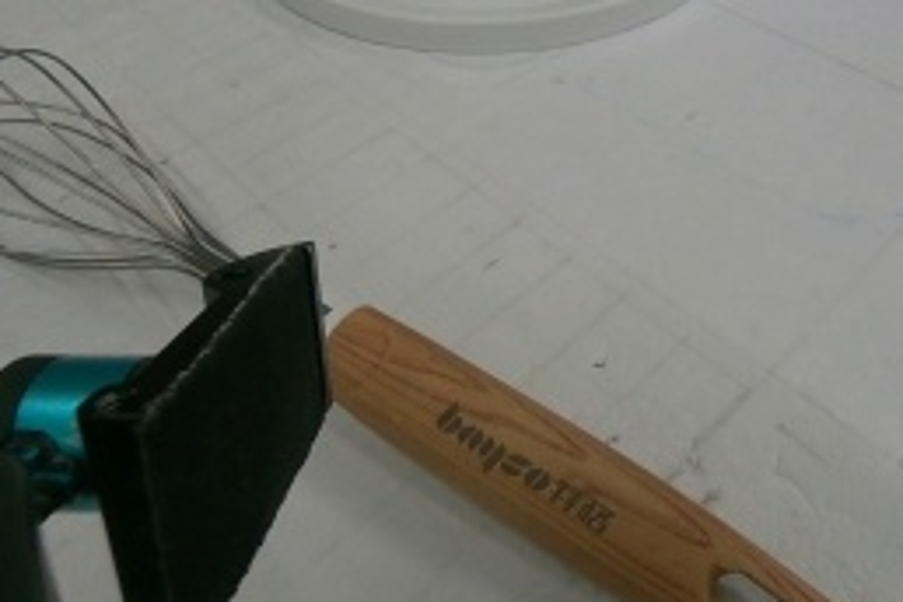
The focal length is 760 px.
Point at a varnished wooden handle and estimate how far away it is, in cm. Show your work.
Position in the image: (505, 453)
Opposite edges: (557, 555), (621, 459)
Apparent size = √((621 - 557)² + (555 - 459)²) = 115 px
Physical size ≈ 2.1 cm
Depth = focal length × physical size / apparent size = 760 × 2.1 / 115 = 13.9 cm
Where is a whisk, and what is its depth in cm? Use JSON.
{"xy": [8, 141], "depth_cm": 24.0}
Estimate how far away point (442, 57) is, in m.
0.266
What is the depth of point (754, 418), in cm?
16.6
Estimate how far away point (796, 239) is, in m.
0.202
